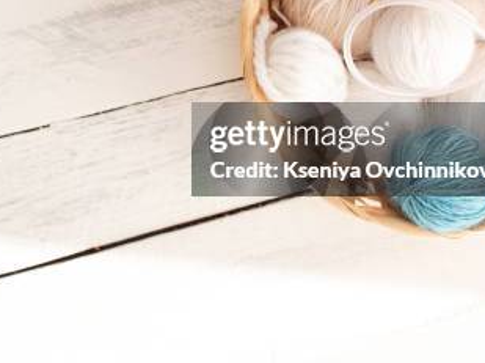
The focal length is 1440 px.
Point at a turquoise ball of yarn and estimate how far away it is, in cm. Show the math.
Location: (443, 190)
Opposite edges: (407, 135), (477, 223)
Size in the image = √((477 − 407)² + (223 − 135)²) = 112 px
Real size ≈ 7.1 cm
Distance from the camera = focal length × real size ÷ size in the image = 1440 × 7.1 ÷ 112 = 91.3 cm
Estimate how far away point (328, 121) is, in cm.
94.8
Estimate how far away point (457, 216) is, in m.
0.897
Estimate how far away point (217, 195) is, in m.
0.994
